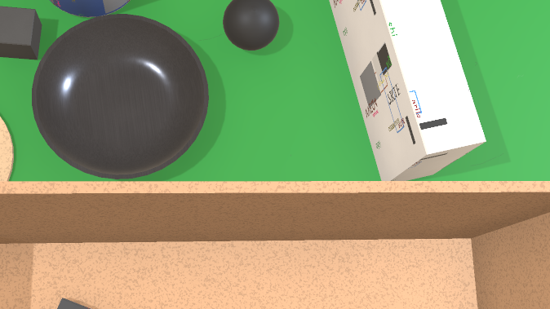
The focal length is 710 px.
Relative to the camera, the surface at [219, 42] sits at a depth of 51.8 cm.
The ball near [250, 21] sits 48.4 cm from the camera.
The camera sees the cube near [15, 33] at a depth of 47.1 cm.
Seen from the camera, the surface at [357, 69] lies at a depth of 50.9 cm.
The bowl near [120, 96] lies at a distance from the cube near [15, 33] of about 8.0 cm.
